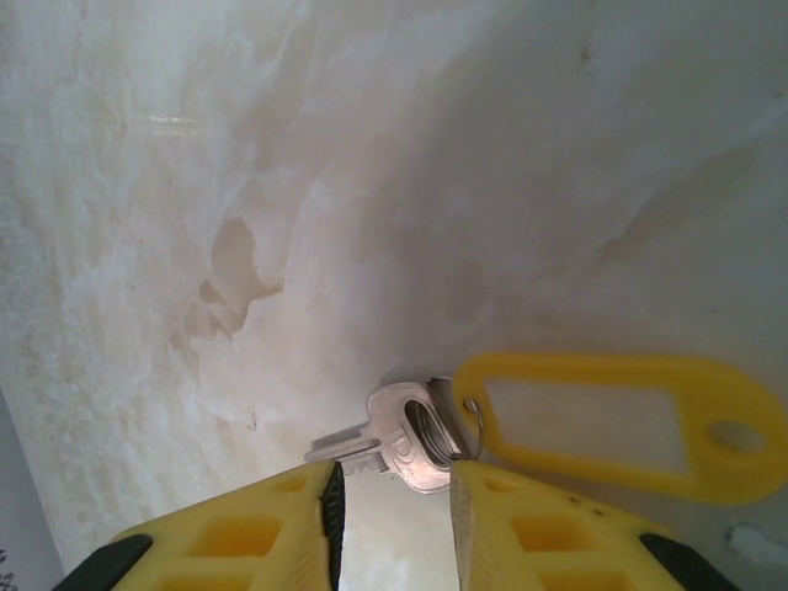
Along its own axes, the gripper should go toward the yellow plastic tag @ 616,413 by 33 millimetres right and 25 millimetres up.
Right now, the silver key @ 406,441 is 13 millimetres from the gripper tips.
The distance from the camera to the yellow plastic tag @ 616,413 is 73 millimetres.
